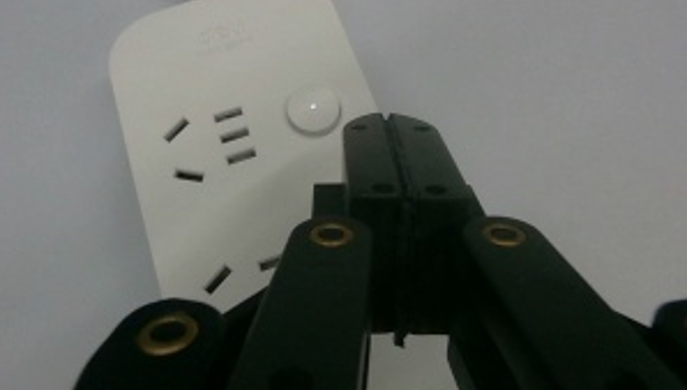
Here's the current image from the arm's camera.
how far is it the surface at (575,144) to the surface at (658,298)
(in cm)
5.5 centimeters
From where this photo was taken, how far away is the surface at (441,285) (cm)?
8.4 centimeters
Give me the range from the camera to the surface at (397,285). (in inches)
3.3 inches
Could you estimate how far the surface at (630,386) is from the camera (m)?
0.053 meters
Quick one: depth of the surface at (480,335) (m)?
0.071 meters
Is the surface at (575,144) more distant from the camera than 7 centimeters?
Yep
